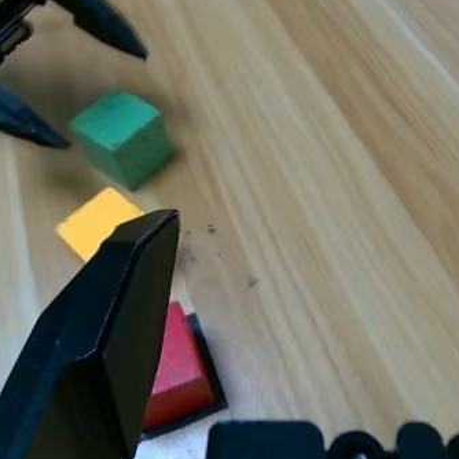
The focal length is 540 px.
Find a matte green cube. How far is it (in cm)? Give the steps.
Pixel: (120, 129)
Edges: (96, 102), (154, 172)
Size in the image = √((154 - 96)² + (172 - 102)²) = 91 px
True size ≈ 5.7 cm
Distance from the camera = focal length · true size / size in the image = 540 · 5.7 / 91 = 33.8 cm
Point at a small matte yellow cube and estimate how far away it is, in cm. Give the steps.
Pixel: (90, 226)
Edges: (69, 245), (125, 199)
Size in the image = √((125 - 69)² + (245 - 199)²) = 72 px
True size ≈ 3.8 cm
Distance from the camera = focal length · true size / size in the image = 540 · 3.8 / 72 = 28.5 cm
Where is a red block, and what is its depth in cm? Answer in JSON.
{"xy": [165, 407], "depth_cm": 24.7}
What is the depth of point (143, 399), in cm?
10.1
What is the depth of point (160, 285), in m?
0.113
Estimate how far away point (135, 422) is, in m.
0.096
